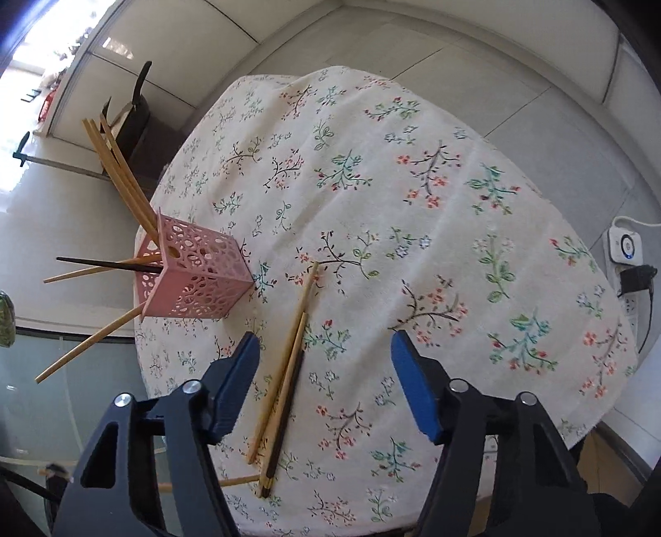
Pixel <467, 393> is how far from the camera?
6.7 cm
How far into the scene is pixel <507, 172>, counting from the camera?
14.3 cm
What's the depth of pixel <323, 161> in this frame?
22.5 cm
